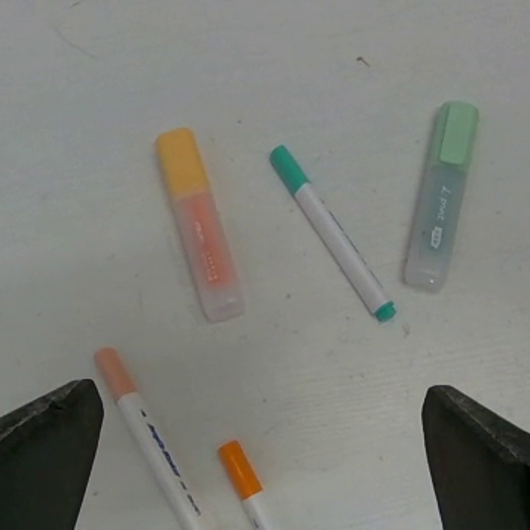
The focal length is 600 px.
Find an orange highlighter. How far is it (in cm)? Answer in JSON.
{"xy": [186, 177], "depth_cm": 34.5}
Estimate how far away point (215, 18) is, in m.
0.390
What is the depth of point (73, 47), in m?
0.389
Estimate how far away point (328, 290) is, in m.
0.342
